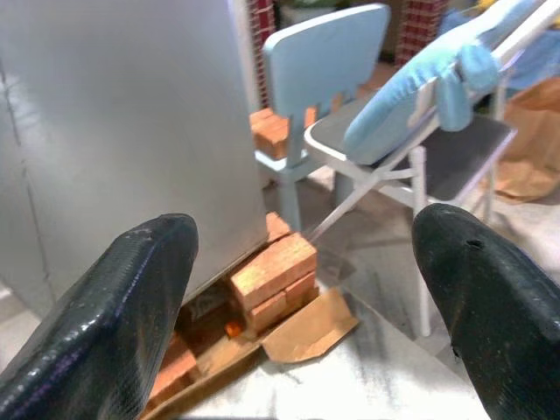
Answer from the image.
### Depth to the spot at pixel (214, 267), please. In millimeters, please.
785 mm

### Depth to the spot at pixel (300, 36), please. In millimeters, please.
752 mm

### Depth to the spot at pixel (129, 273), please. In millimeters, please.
65 mm

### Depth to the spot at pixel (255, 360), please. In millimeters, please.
882 mm

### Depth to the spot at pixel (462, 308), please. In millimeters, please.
78 mm

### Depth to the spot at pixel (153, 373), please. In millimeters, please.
75 mm

